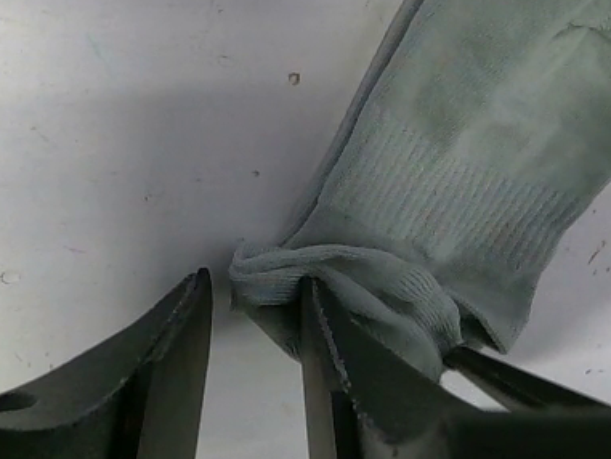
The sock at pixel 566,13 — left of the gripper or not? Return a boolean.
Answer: False
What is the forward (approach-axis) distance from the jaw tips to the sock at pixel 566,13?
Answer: 4.2 centimetres along the approach axis.
